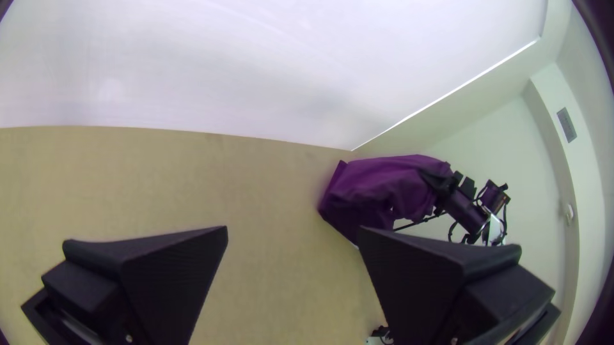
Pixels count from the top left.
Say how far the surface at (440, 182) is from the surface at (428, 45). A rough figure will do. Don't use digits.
forty-five centimetres
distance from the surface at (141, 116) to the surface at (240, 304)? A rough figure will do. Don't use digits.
fifty-one centimetres
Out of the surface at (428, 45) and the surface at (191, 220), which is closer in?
the surface at (191, 220)
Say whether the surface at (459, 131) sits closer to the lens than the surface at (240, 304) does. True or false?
false
